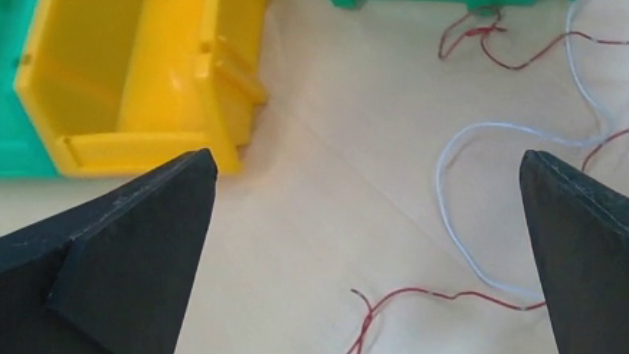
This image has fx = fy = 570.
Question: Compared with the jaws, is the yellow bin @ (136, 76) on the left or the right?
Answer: left

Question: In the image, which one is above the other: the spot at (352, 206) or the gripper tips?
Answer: the gripper tips

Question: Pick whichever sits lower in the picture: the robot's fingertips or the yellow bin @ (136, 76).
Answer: the robot's fingertips

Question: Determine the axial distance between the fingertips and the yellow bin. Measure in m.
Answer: 0.178 m

